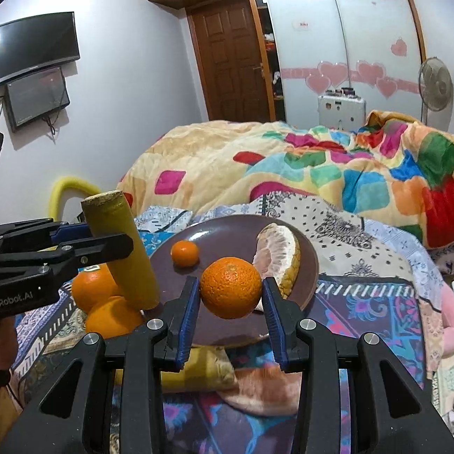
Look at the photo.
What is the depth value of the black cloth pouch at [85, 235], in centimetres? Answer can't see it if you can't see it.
can't see it
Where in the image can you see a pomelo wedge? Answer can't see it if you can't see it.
[263, 391]
